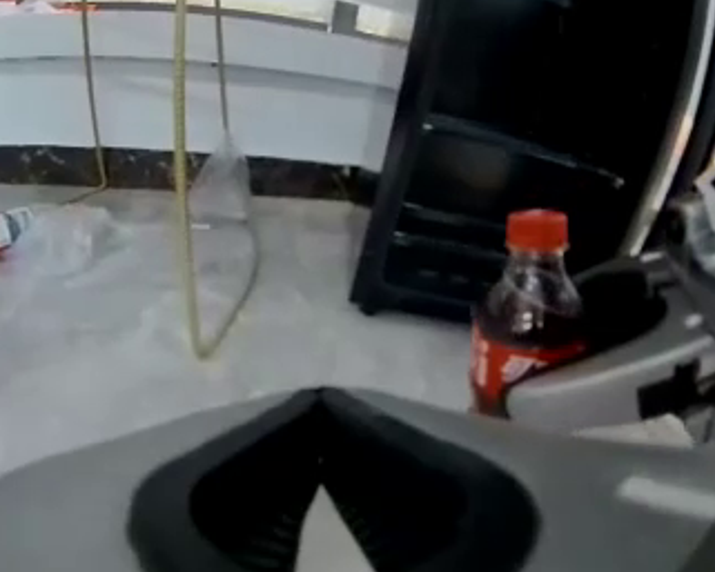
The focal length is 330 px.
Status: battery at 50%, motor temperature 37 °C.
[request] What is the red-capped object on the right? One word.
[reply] Bottle
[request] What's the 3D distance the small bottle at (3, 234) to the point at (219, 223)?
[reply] about 362 mm
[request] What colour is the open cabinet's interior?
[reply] The inside of the cabinet is black.
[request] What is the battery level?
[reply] 50%
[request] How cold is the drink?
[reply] Can't tell from a photo.
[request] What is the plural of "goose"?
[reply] Geese
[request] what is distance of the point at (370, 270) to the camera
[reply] about 428 mm
